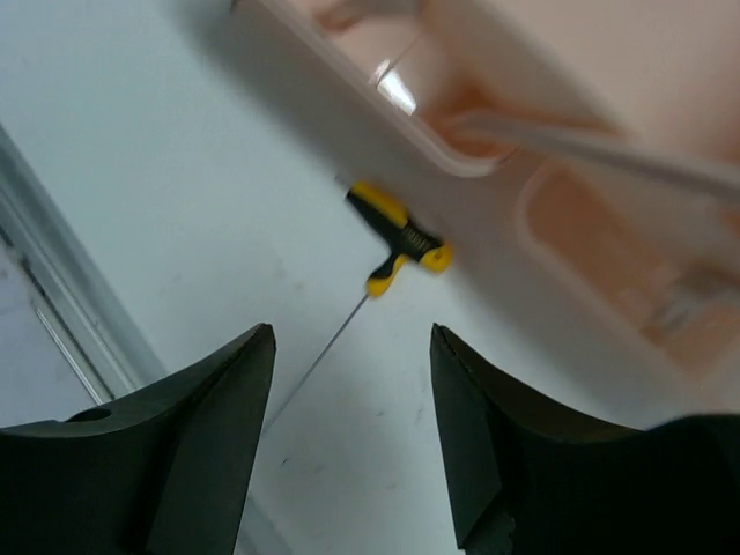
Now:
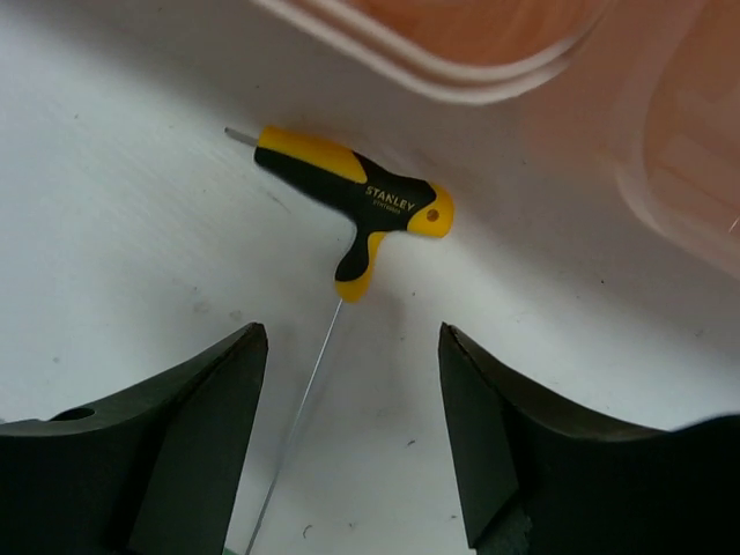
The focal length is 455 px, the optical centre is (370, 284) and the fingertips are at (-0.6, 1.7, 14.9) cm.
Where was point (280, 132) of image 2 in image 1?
[366, 186]
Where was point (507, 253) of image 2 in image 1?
[477, 297]
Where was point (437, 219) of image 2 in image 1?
[440, 258]
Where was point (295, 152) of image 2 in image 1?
[371, 198]
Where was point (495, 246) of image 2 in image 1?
[471, 290]
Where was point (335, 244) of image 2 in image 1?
[374, 259]
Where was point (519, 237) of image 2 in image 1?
[487, 288]
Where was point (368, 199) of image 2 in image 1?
[403, 235]
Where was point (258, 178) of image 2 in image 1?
[343, 208]
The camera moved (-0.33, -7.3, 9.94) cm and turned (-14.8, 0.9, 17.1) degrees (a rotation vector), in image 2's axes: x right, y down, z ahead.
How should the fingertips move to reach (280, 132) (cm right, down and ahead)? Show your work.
Match in image 1: (366, 186)
Lens distortion: small
With the camera's turn undone = (366, 186) rotated by (14.8, -0.9, -17.1) degrees = (308, 62)
Parallax in y = 62 - 132 = -70 px
Pixels from centre = 62 - 284 = -222 px
Depth = (focal length × move down - pixels from centre × move ahead) / parallax = (455 × (-7.3) - (-222) × 9.94) / (-70) = (-3321.5 - (-2206.68)) / (-70) = -1114.82 / (-70) = 15.9 cm
Right of the camera = (x - centre x) × depth / focal length = (280 - 370) × 15.9 / 455 = -3.1 cm
Down from the camera = (y - centre y) × depth / focal length = (132 - 284) × 15.9 / 455 = -5.3 cm
Offset = (right, down, depth) - fingertips = (-3.1, -5.3, 15.9) - (-0.6, 1.7, 14.9) = (-2.5, -7.0, 1.0) cm
If I closed now, would that point be between the fingertips? no
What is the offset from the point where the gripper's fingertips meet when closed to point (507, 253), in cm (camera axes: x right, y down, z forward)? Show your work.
Match in image 1: (477, 297)
Lens distortion: small
With the camera's turn undone = (477, 297) rotated by (14.8, -0.9, -17.1) degrees = (454, 147)
Parallax in y = 147 - 253 = -106 px
Pixels from centre = 147 - 284 = -137 px
Depth = (focal length × move down - pixels from centre × move ahead) / parallax = (455 × (-7.3) - (-137) × 9.94) / (-106) = (-3321.5 - (-1361.78)) / (-106) = -1959.72 / (-106) = 18.5 cm
Right of the camera = (x - centre x) × depth / focal length = (507 - 370) × 18.5 / 455 = 5.6 cm
Down from the camera = (y - centre y) × depth / focal length = (253 - 284) × 18.5 / 455 = -1.3 cm
Offset = (right, down, depth) - fingertips = (5.6, -1.3, 18.5) - (-0.6, 1.7, 14.9) = (6.2, -3.0, 3.6) cm
If I closed now, would that point be between the fingertips? no
